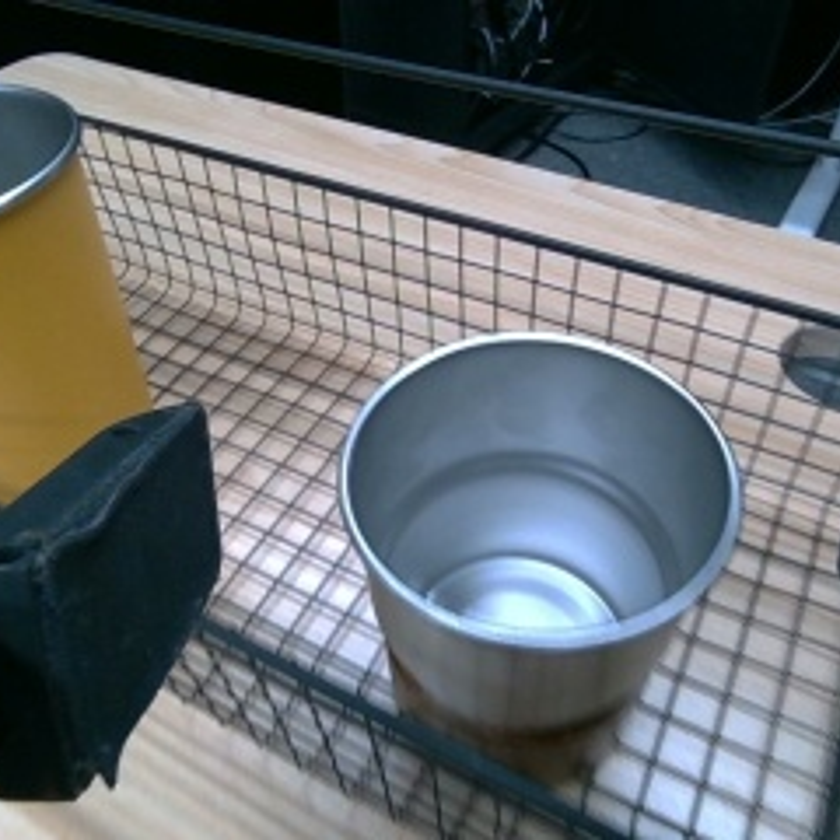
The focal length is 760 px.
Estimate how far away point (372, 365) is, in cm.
29.9
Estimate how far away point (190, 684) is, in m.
0.211
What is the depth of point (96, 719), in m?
0.065
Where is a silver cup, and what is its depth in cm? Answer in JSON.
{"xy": [540, 526], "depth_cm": 21.8}
